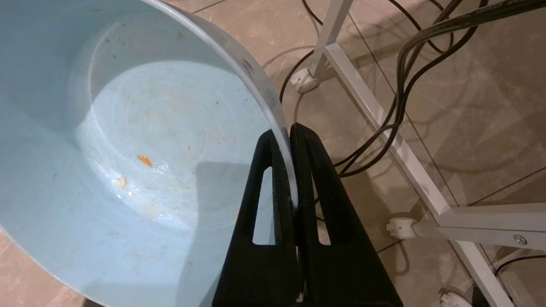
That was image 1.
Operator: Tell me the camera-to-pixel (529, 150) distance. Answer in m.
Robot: 0.710
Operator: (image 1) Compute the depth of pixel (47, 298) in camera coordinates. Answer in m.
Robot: 0.610
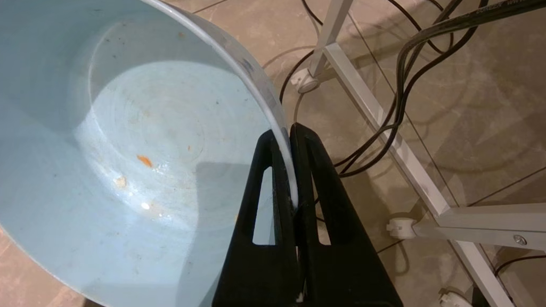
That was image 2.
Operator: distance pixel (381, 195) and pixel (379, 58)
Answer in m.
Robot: 0.285
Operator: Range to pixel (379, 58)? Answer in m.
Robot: 0.724
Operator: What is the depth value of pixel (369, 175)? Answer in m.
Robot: 0.682
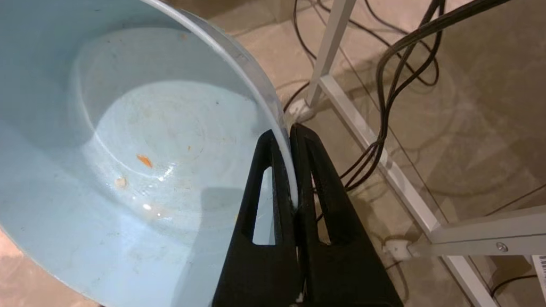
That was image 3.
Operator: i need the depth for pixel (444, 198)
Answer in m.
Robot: 0.720
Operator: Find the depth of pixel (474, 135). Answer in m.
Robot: 0.762
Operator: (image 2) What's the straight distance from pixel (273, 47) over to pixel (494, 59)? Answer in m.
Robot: 0.468
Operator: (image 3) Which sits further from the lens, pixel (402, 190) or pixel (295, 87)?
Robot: pixel (295, 87)
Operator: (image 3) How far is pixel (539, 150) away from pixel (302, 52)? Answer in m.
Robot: 0.565
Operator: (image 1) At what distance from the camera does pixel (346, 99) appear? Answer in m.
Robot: 0.706
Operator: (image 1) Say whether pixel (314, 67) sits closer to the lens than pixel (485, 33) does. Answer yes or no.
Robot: yes
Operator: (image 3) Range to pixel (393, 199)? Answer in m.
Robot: 0.714
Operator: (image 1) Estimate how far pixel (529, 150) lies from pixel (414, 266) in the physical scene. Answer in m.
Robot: 0.340
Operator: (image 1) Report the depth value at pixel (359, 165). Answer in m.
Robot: 0.683
